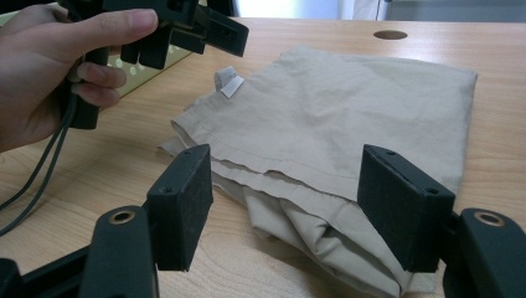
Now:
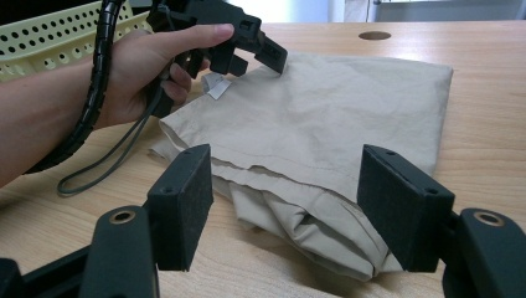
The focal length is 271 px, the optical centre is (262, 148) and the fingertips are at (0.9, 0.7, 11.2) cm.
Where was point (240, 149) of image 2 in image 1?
[254, 152]
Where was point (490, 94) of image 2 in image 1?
[515, 101]
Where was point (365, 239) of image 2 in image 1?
[390, 256]
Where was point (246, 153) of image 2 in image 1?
[261, 156]
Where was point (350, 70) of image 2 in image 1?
[368, 71]
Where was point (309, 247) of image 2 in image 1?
[331, 263]
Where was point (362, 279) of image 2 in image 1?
out of view
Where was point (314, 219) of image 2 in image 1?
[337, 232]
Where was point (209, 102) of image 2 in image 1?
[221, 100]
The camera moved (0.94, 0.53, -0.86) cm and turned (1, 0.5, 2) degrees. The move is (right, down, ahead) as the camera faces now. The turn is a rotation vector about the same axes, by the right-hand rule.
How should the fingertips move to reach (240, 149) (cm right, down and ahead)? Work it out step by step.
In image 1: (254, 152)
Lens distortion: small
Corrected for the turn = (254, 152) rotated by (-1, -0.5, -2) degrees = (252, 157)
Parallax in x = 252 - 240 = 12 px
Pixels from centre = 252 - 262 = -10 px
Depth = (focal length * move right - pixels from centre * move ahead) / parallax = (271 * 0.94 - (-10) * (-0.86)) / 12 = (254.74 - 8.6) / 12 = 246.14 / 12 = 20.5 cm
Right of the camera = (x - centre x) * depth / focal length = (240 - 262) * 20.5 / 271 = -1.7 cm
Down from the camera = (y - centre y) * depth / focal length = (149 - 148) * 20.5 / 271 = 0.1 cm
Offset = (right, down, depth) - fingertips = (-1.7, 0.1, 20.5) - (0.9, 0.7, 11.2) = (-2.6, -0.6, 9.3) cm
Between the fingers? no
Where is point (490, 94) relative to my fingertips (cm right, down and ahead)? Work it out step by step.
In image 1: (515, 101)
Lens distortion: small
Corrected for the turn = (515, 101) rotated by (-1, -0.5, -2) degrees = (508, 98)
Parallax in x = 508 - 490 = 18 px
Pixels from centre = 508 - 262 = 246 px
Depth = (focal length * move right - pixels from centre * move ahead) / parallax = (271 * 0.94 - 246 * (-0.86)) / 18 = (254.74 - (-211.56)) / 18 = 466.3 / 18 = 25.9 cm
Right of the camera: about 22.1 cm
Down from the camera: about -5.2 cm
Offset = (right, down, depth) - fingertips = (22.1, -5.2, 25.9) - (0.9, 0.7, 11.2) = (21.2, -5.9, 14.7) cm
Between the fingers? no
